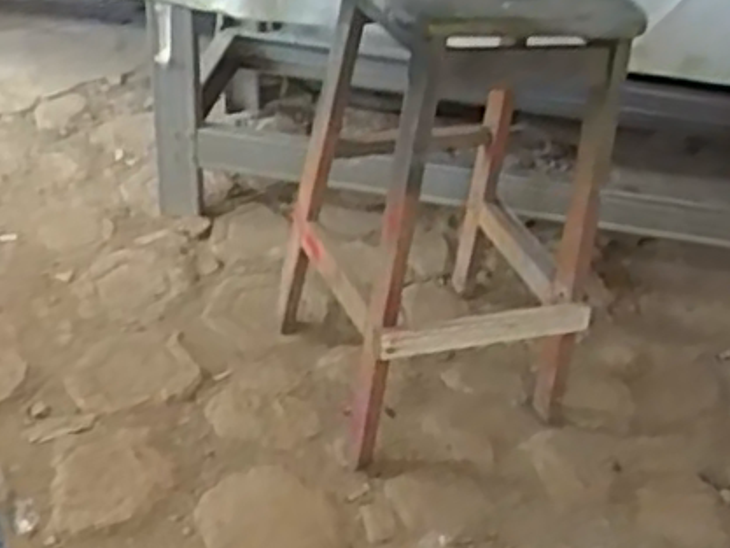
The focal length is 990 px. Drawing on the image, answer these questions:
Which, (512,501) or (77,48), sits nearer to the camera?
(512,501)

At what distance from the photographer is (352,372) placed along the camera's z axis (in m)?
1.404

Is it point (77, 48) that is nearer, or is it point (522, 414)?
point (522, 414)

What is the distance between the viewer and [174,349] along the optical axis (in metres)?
1.445

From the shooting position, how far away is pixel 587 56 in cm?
120.5

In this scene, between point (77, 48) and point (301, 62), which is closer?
point (301, 62)

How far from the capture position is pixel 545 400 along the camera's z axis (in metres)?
1.365

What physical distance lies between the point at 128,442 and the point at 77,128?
83.4 cm

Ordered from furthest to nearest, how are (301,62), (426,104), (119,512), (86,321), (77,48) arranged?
(77,48)
(301,62)
(86,321)
(119,512)
(426,104)

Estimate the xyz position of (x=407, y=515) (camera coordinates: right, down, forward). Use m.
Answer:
(0.051, 0.294, 1.202)

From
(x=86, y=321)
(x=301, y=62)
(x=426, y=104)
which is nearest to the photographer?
(x=426, y=104)

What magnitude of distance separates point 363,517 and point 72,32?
1468mm

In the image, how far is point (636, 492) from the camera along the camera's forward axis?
4.097ft

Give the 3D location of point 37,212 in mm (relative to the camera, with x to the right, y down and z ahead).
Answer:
(-568, -106, 1715)

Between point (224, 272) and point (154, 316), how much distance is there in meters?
0.133

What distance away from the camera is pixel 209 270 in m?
1.575

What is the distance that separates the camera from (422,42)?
1.036m

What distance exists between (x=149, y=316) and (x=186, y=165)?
0.267 m

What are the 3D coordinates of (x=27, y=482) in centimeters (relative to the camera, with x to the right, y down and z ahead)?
(-42.9, 26.4, 124.5)

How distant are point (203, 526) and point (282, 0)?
726 millimetres

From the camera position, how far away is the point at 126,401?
1342mm

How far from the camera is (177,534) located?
1161 millimetres

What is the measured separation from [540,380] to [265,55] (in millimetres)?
950
